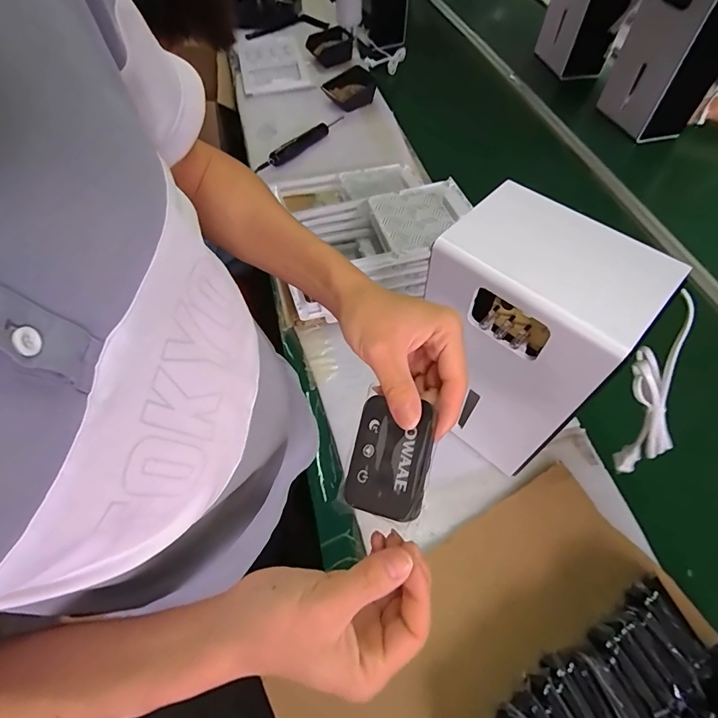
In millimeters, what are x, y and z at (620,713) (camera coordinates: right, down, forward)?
(274, 372, 434)

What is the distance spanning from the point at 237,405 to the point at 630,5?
1.60 m

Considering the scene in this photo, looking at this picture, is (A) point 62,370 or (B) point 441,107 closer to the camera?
(A) point 62,370

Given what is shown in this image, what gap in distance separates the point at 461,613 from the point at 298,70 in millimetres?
1542

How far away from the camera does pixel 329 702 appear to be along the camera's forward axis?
0.51 metres

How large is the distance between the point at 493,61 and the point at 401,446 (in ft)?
5.38

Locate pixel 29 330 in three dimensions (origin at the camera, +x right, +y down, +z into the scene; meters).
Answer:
(-0.129, -0.011, 0.162)

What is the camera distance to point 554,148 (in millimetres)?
1203

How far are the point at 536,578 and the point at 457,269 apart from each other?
455 millimetres

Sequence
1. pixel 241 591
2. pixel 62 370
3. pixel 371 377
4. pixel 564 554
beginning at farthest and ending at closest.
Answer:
1. pixel 371 377
2. pixel 564 554
3. pixel 241 591
4. pixel 62 370

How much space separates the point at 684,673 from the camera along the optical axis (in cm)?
44.8

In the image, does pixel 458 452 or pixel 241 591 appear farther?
pixel 458 452

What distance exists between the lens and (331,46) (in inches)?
54.30

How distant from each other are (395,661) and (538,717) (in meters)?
0.32

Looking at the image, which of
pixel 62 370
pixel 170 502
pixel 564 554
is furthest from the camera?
pixel 564 554

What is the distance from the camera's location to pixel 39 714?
25.2 centimetres

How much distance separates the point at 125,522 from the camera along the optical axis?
0.749ft

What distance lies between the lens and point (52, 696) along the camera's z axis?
253 mm

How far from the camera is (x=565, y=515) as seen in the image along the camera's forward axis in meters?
0.60

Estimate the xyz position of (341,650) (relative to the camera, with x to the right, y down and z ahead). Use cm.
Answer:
(-1.0, 17.2, 24.3)

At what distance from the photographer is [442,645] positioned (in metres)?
0.56

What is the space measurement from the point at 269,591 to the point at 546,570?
48.4cm
